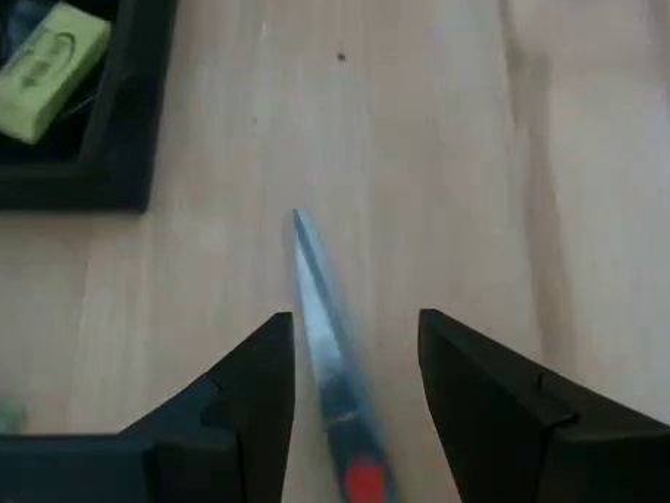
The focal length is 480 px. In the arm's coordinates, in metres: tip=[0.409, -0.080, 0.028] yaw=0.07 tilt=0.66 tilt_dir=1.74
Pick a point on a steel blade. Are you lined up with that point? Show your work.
Steel blade: at (323, 318)
Spot straight below the gripper: (351, 340)
Gap right in the image ~ -0.009 m
Gap up in the image ~ 0.007 m
Image right, in the arm's axes = (cos(yaw), sin(yaw)) = (cos(0.07), sin(0.07)) = (0.998, 0.070)
Image up, in the arm's axes = (-sin(yaw), cos(yaw)) = (-0.070, 0.998)
Move = gap right * image right + gap up * image up = -0.009 * (0.998, 0.070) + 0.007 * (-0.070, 0.998) = (-0.009, 0.006) m
New position = tip + move = (0.409, -0.080) + (-0.009, 0.006) = (0.400, -0.074) m
Distance to move = sqrt((-0.009)**2 + 0.006**2) = 0.011 m
Lined up (within 0.02 m)? 0.011 < 0.02, so yes
